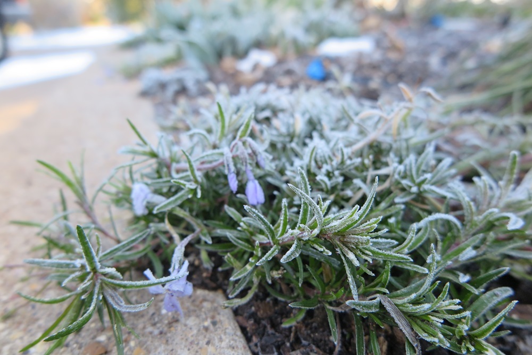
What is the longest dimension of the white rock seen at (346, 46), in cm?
14.0 centimeters

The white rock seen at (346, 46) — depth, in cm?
103.5 centimeters

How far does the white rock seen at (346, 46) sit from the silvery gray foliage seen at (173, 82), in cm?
44.0 centimeters

